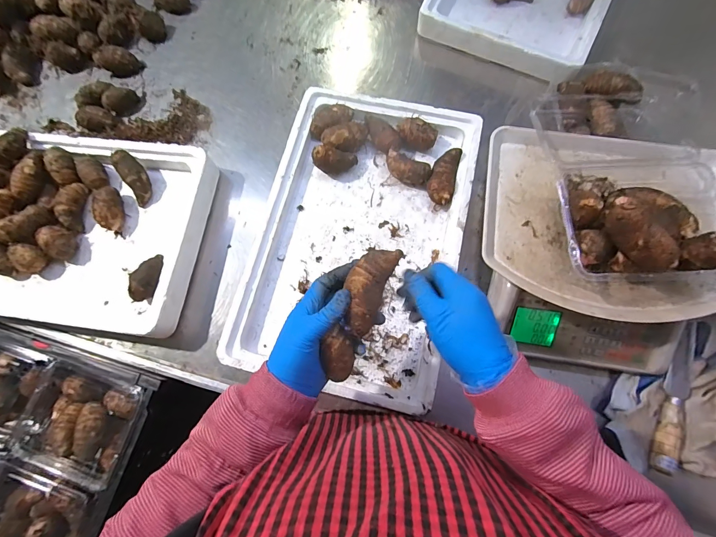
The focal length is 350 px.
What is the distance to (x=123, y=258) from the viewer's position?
551 mm

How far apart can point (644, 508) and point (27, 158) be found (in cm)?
86.7

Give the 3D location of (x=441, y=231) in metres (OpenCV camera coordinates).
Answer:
(0.131, -0.058, 0.546)

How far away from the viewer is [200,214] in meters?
0.555

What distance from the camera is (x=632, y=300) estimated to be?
0.413m

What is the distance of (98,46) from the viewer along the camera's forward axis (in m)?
0.677

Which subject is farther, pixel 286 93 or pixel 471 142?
pixel 286 93

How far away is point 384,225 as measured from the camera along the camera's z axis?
1.802 feet

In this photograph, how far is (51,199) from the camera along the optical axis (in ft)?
1.811

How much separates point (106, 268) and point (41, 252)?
0.096 meters

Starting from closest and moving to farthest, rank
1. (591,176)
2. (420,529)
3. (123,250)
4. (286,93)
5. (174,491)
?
(420,529) < (174,491) < (591,176) < (123,250) < (286,93)

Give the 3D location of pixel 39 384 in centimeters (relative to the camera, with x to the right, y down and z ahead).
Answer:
(-47.2, 17.2, 51.4)

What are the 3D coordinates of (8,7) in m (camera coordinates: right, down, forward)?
(-0.669, -0.500, 0.666)

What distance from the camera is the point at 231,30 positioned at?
0.705m

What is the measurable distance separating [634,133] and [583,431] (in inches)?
20.86

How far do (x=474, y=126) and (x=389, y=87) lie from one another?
186mm

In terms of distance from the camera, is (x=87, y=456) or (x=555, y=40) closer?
(x=87, y=456)

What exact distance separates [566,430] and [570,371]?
0.958 ft

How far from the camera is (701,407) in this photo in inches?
18.47

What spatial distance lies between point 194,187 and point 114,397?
1.097ft

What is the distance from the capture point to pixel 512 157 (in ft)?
1.510

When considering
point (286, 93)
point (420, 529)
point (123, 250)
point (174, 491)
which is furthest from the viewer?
point (286, 93)
